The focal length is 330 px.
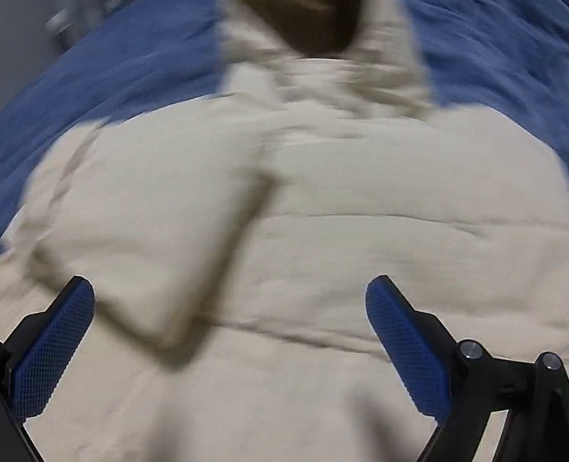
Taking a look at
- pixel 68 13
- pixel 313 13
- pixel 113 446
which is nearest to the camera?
pixel 113 446

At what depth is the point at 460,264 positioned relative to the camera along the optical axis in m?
0.22

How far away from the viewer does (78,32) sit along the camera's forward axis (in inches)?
52.96

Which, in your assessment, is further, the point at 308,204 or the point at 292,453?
the point at 308,204

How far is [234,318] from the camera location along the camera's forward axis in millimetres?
221

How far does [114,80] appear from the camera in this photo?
47.1 centimetres

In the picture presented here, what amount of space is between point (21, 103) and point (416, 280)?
0.76m

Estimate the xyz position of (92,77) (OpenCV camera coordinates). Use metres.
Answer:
(-0.336, -0.269, 0.477)

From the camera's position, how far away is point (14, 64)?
114.7 centimetres

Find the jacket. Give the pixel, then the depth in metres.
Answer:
(394, 267), 0.217 metres

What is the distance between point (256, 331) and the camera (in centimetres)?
21.4

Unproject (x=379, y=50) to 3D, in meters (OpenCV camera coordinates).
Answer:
(0.107, -0.185, 0.307)

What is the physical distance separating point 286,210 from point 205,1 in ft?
2.46

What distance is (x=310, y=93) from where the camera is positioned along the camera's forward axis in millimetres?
344

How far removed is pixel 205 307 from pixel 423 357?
6.85 inches

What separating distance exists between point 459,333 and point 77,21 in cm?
202.1

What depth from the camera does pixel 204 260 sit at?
225mm

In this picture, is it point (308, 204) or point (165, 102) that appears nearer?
point (308, 204)

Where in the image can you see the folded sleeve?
(150, 245)
